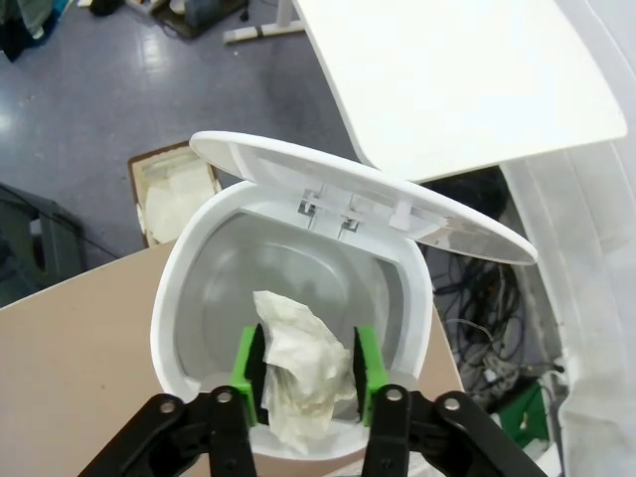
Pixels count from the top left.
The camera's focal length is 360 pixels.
How far off is the bin at (167, 299) from whoever took this picture?
(a) 39 mm
(b) 153 mm
(c) 77 mm
(d) 305 mm
b
What's the depth of point (536, 217) in this frame?
(a) 413 mm
(b) 1285 mm
(c) 728 mm
(d) 2267 mm
b
Could you estimate how far point (279, 94) is from the camera?
(a) 783 mm
(b) 1305 mm
b
